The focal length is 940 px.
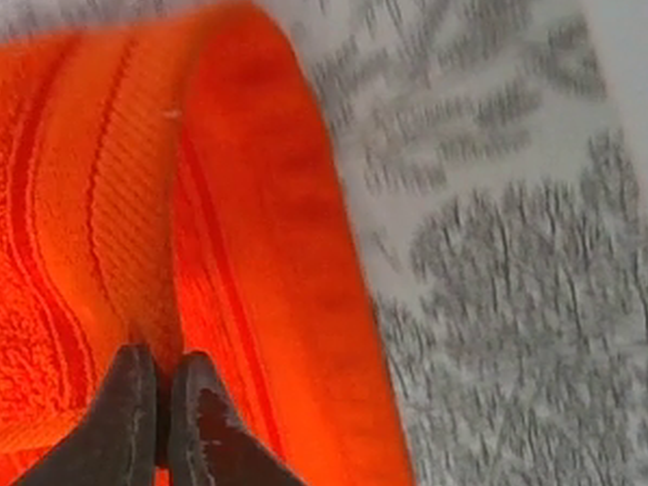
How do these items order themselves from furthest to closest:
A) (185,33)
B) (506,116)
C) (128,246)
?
(506,116) > (185,33) > (128,246)

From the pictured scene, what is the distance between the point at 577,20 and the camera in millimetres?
185

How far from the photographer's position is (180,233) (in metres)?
0.198

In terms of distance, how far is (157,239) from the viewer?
5.88 inches

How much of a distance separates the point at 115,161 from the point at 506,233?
0.086 meters

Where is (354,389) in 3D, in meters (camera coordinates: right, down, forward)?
(0.006, 0.033, 0.214)

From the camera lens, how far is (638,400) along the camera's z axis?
0.207m

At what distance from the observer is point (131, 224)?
150 mm

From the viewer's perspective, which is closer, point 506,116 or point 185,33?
point 185,33

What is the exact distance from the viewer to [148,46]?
0.545 ft

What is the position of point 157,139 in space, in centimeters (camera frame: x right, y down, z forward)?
(-2.8, -1.7, 15.4)

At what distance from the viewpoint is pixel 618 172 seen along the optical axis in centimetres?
19.3

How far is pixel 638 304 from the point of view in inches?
7.90

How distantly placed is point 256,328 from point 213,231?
0.079 ft

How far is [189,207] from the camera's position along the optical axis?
198 millimetres

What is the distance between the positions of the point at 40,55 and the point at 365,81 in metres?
0.066

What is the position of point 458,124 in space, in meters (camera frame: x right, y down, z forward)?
(0.026, -0.024, 0.196)

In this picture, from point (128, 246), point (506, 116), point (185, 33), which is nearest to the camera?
point (128, 246)

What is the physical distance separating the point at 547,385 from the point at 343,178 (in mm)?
62

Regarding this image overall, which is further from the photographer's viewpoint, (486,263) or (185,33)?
(486,263)

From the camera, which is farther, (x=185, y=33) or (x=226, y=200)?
(x=226, y=200)

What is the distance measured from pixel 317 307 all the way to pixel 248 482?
0.393 feet

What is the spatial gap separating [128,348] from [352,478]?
0.095 meters
